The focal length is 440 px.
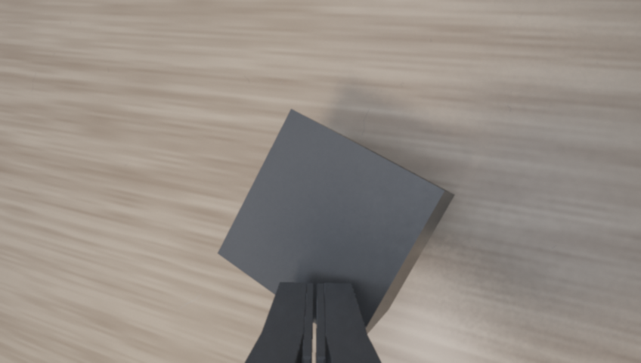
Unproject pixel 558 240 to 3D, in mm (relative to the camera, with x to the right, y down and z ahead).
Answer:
(95, 24, 175)

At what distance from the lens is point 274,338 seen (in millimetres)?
107

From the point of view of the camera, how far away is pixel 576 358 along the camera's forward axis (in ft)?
0.560

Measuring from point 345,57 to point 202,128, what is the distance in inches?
3.35

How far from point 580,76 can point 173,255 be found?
211mm

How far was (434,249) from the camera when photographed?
19.1 cm

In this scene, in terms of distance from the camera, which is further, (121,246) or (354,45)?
(121,246)

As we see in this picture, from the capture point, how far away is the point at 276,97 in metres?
0.221

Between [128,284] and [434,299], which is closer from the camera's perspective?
[434,299]

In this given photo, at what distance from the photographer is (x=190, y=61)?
0.240m

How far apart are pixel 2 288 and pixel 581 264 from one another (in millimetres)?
328

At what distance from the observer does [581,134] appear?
0.571 ft

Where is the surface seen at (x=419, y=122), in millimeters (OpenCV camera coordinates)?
(44, -27, 196)

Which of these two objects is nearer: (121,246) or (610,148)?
(610,148)

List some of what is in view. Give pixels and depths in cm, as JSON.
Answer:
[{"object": "cube", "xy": [333, 218], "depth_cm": 14.6}]

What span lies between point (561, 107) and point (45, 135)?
0.288 metres

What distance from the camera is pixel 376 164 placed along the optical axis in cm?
14.2

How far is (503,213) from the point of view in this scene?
0.598 feet
